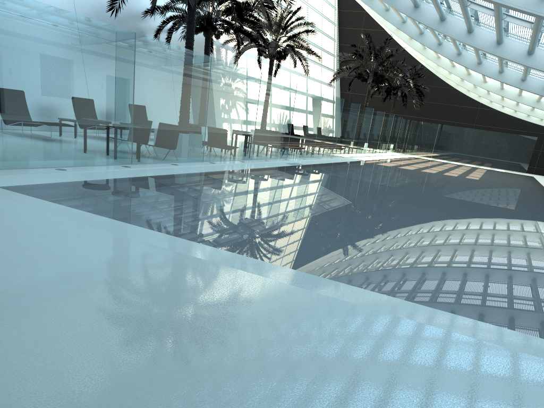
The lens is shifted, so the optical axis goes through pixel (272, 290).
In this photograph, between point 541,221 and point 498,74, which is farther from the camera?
point 498,74

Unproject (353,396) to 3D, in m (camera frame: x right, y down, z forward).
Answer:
(0.47, 0.61, 2.68)

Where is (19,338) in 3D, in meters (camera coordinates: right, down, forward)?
(-1.51, 0.29, 2.77)

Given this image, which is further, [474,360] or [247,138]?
[247,138]

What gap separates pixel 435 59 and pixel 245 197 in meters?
22.4

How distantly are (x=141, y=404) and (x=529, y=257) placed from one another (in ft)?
22.1

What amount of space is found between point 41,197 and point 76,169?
8.69 feet

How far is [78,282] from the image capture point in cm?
370

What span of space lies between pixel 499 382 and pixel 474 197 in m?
12.5

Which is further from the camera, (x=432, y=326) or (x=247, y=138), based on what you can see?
(x=247, y=138)

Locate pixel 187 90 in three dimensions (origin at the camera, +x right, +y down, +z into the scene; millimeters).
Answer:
(-2087, -4930, 11408)

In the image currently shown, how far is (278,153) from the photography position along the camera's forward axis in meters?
17.0

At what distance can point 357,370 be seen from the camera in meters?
2.98

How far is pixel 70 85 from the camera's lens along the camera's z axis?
8.44 m

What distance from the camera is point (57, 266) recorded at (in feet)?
13.0

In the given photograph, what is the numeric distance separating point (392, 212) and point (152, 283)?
673 centimetres

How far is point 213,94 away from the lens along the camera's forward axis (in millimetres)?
12419

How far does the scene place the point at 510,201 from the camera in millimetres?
14630

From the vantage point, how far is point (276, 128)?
53.4 feet

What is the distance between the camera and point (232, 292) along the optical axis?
12.9 ft

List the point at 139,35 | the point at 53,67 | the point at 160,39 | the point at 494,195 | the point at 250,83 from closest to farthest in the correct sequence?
the point at 53,67, the point at 139,35, the point at 250,83, the point at 494,195, the point at 160,39

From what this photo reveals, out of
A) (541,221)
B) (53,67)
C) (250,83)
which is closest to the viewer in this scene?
(53,67)

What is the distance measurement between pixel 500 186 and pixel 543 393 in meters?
19.4
